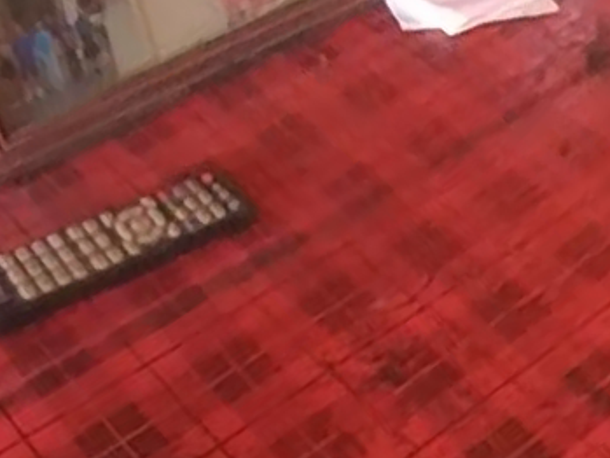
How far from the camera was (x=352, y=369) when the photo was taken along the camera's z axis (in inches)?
21.95

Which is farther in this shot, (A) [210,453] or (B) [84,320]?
(B) [84,320]

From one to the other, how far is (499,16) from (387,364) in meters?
0.382

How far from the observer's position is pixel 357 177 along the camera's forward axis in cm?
68.2

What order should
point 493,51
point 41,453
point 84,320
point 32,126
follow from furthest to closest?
1. point 493,51
2. point 32,126
3. point 84,320
4. point 41,453

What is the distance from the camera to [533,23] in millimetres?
821

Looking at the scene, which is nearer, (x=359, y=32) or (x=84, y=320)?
(x=84, y=320)

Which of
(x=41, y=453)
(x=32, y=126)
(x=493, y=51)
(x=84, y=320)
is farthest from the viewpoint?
(x=493, y=51)

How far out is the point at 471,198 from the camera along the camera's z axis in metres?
0.678

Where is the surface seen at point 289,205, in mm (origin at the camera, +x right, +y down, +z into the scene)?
(-11, -16, 678)

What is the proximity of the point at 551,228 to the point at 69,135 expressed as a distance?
1.094 ft

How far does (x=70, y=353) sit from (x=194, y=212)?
119 mm

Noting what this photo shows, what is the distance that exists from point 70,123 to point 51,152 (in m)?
0.025

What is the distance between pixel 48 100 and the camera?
66.9 centimetres

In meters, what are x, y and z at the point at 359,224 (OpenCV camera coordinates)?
(0.036, -0.003, 0.654)

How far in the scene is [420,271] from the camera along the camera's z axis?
2.040ft

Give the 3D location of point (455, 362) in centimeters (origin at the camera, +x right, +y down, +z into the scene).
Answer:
(8.6, 7.7, 56.4)

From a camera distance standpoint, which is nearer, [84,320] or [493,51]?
[84,320]

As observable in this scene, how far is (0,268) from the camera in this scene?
22.40 inches

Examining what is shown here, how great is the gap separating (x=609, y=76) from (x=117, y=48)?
37.9cm

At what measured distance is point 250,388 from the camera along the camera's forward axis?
54.9 cm

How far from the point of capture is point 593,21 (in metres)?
0.834

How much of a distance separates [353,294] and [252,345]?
7.5cm
